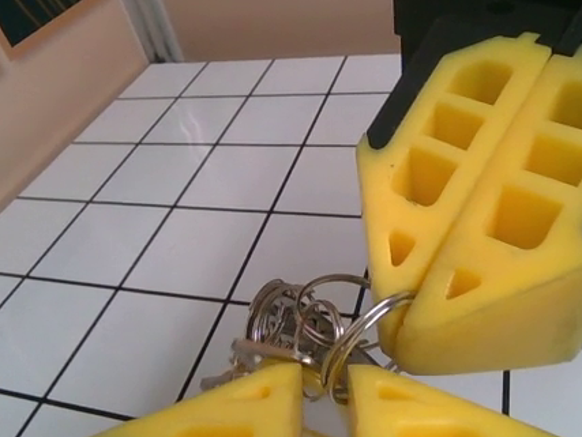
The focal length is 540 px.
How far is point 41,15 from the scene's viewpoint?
65.2 cm

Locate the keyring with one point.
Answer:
(303,305)

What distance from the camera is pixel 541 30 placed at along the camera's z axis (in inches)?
4.16

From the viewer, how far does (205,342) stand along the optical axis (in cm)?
38.8

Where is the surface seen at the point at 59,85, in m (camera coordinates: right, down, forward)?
(-0.292, -0.169, 0.685)

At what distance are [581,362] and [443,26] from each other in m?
0.275

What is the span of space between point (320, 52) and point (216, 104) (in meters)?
0.204

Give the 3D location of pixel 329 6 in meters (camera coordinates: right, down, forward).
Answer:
(0.052, -0.289, 0.717)

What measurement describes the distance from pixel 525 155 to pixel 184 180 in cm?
47.4

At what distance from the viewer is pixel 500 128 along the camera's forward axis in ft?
0.319

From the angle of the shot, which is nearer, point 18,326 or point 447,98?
point 447,98

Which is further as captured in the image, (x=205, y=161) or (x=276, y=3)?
(x=276, y=3)

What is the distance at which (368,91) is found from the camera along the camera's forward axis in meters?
0.595

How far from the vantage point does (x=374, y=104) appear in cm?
57.3

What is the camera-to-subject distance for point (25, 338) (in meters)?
0.430

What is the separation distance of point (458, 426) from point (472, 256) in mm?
29

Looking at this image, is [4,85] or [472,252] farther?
[4,85]

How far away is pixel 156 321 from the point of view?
0.412 m
